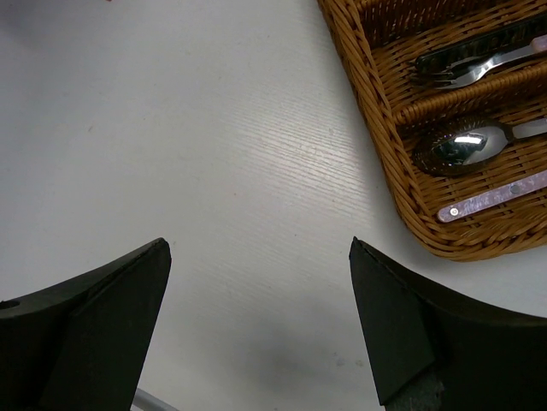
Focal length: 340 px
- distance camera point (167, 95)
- 320 mm.
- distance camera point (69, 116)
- 336 mm.
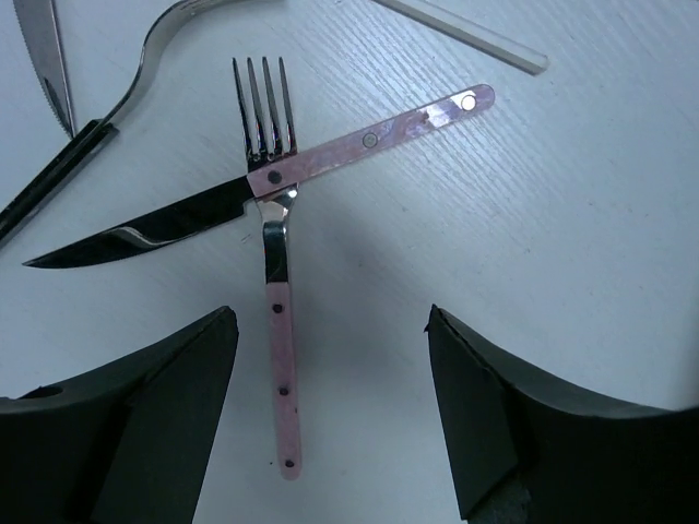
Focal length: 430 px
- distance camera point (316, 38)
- 187 mm.
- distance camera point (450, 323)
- 125 mm.
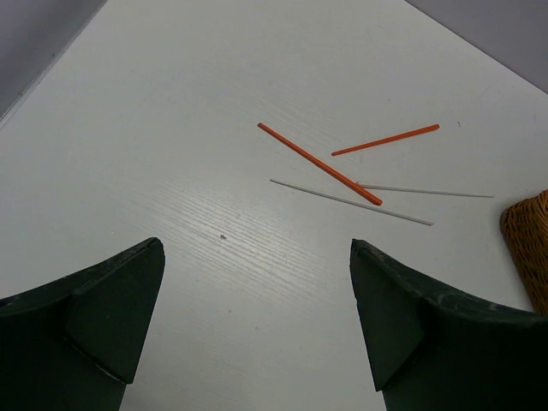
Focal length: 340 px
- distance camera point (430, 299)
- 79 mm.
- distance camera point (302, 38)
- 471 mm.
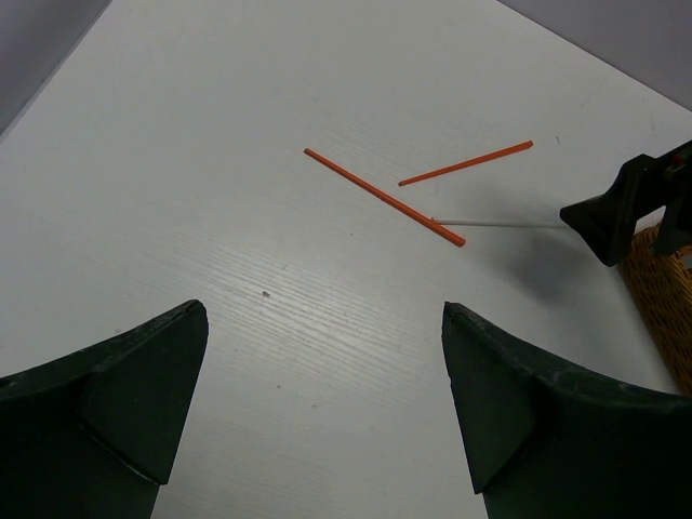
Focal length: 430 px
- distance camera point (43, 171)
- 354 mm.
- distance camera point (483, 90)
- 510 mm.
